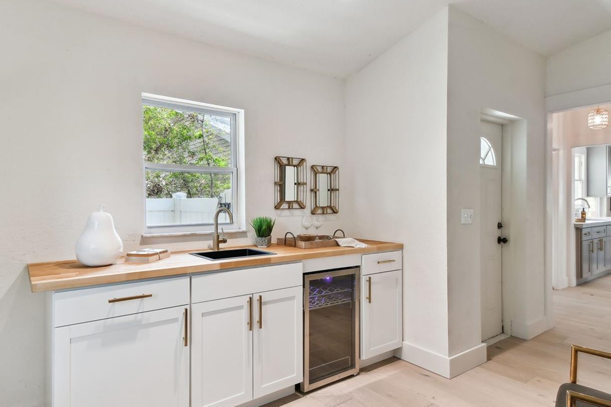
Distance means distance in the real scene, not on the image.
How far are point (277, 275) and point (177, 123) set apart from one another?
139 cm

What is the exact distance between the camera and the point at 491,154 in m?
3.62

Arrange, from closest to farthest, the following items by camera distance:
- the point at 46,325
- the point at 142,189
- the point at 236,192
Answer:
the point at 46,325, the point at 142,189, the point at 236,192

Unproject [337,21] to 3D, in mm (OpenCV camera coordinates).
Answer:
(236, -1376, 2744)

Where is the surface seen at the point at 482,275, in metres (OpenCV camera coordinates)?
(1.65, 0.68, 3.55)

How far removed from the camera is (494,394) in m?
2.59

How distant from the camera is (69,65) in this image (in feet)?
7.00

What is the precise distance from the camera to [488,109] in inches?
126

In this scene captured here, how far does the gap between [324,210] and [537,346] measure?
2.28 m

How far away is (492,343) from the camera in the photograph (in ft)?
11.6

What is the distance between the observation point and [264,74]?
3.06 metres

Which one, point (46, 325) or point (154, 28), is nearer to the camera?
point (46, 325)

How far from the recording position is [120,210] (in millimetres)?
2323

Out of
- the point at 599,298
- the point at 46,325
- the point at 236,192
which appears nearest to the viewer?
the point at 46,325

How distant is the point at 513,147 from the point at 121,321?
12.2 ft

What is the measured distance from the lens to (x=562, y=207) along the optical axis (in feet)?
18.1

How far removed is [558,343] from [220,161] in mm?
3499

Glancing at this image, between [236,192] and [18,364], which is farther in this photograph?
[236,192]

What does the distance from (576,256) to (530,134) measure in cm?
323

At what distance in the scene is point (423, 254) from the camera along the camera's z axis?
298 centimetres

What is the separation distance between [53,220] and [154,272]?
82 cm

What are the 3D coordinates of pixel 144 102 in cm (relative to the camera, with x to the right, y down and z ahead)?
(-116, -72, 252)

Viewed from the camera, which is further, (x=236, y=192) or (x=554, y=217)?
(x=554, y=217)
